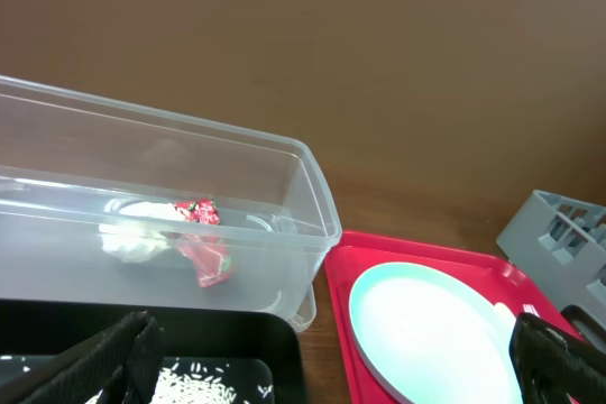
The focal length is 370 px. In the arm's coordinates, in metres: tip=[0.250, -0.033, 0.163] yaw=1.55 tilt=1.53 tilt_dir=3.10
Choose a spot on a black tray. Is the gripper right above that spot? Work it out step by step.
Black tray: pixel (28, 329)
Where the gripper would land: below the image
Error right in the image ≈ -0.146 m
Error up in the image ≈ 0.088 m
Image right, in the arm's axes = (cos(yaw), sin(yaw)) = (cos(1.55), sin(1.55)) = (0.021, 1.000)
Image up, in the arm's axes = (-sin(yaw), cos(yaw)) = (-1.000, 0.021)
Move = error right * image right + error up * image up = -0.146 * (0.021, 1.000) + 0.088 * (-1.000, 0.021) = (-0.091, -0.144) m
New position = tip + move = (0.250, -0.033) + (-0.091, -0.144) = (0.159, -0.177) m
Distance to move = sqrt((-0.091)^2 + (-0.144)^2) = 0.170 m
Lined up (within 0.02 m)? 0.170 >= 0.02, so no
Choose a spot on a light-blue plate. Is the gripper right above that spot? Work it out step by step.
Light-blue plate: pixel (432, 332)
Where the gripper would land: below the image
Error right in the image ≈ 0.157 m
Error up in the image ≈ 0.186 m
Image right, in the arm's axes = (cos(yaw), sin(yaw)) = (cos(1.55), sin(1.55)) = (0.021, 1.000)
Image up, in the arm's axes = (-sin(yaw), cos(yaw)) = (-1.000, 0.021)
Move = error right * image right + error up * image up = 0.157 * (0.021, 1.000) + 0.186 * (-1.000, 0.021) = (-0.183, 0.161) m
New position = tip + move = (0.250, -0.033) + (-0.183, 0.161) = (0.067, 0.128) m
Distance to move = sqrt((-0.183)^2 + 0.161^2) = 0.244 m
Lined up (within 0.02 m)? 0.244 >= 0.02, so no
